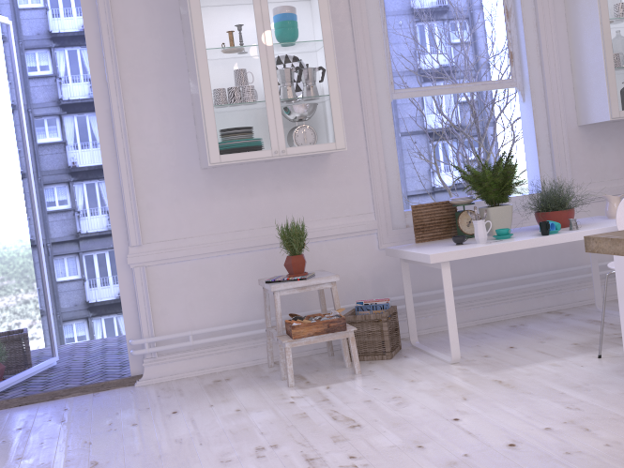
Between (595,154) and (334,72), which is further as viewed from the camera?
(595,154)

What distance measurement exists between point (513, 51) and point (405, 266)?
180 centimetres

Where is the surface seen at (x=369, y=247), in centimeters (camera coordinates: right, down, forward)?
(37, 8, 537)

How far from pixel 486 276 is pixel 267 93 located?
1968 millimetres

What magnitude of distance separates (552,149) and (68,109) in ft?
15.5

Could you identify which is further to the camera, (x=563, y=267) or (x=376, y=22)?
(x=563, y=267)

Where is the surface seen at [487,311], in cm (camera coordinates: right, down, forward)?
(118, 52, 557)

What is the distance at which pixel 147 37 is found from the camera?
4.99 m

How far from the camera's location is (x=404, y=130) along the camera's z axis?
892cm

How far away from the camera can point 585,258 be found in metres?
5.75

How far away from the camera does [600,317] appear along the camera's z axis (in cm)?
522

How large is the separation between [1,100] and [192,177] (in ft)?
4.99

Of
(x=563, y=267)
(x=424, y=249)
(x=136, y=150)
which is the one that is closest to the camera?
(x=424, y=249)

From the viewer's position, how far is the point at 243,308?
519 centimetres

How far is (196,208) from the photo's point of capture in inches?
201

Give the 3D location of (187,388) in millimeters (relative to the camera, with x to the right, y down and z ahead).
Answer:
(-704, 875, 4765)

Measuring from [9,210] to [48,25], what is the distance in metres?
3.14

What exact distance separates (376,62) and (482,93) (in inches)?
160

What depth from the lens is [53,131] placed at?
318 inches

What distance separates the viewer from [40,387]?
532cm

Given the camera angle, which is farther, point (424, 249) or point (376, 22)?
point (376, 22)

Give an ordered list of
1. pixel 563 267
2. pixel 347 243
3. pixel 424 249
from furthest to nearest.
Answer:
pixel 563 267, pixel 347 243, pixel 424 249

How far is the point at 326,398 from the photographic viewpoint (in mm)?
4166
